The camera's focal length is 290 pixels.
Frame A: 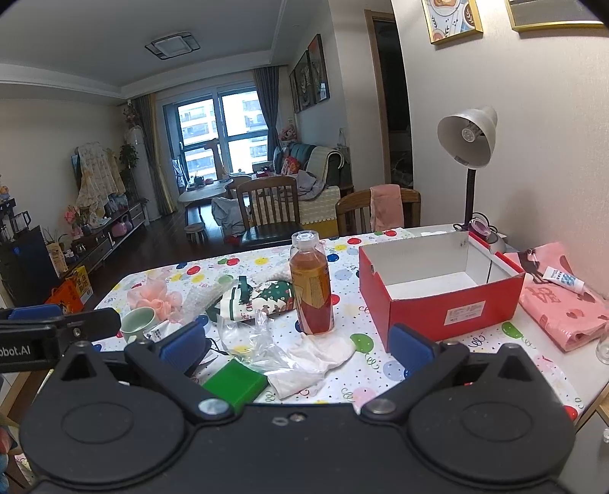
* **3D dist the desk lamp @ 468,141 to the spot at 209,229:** 329 cm
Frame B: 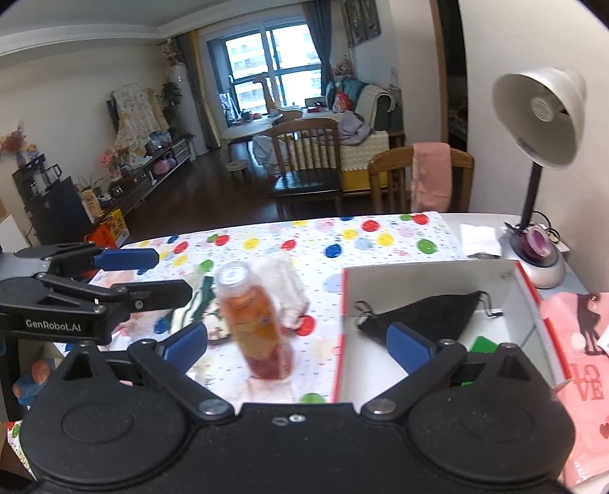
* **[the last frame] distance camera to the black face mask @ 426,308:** 33 cm
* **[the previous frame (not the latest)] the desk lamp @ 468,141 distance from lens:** 50 cm
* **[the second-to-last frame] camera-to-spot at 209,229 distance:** 343 cm
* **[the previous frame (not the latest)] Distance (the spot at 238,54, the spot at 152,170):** 235 cm
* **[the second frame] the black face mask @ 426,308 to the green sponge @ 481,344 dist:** 11 cm
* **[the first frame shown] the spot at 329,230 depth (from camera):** 219 cm
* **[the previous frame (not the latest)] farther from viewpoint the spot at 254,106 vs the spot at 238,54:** The spot at 254,106
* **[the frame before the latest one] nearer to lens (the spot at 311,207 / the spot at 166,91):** The spot at 311,207
